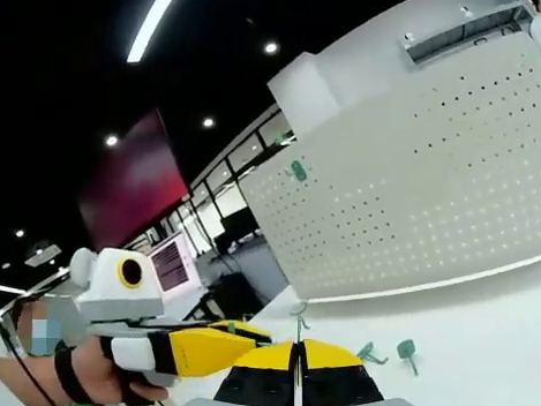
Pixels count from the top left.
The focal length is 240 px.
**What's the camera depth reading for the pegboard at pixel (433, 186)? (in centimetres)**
Its depth is about 33.4 centimetres.

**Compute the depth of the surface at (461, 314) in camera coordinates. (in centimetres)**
Looks like 26.0 centimetres.

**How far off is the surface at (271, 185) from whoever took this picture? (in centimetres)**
Somewhere near 56.2 centimetres.

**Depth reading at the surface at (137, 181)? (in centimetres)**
The surface at (137, 181) sits about 77.2 centimetres away.

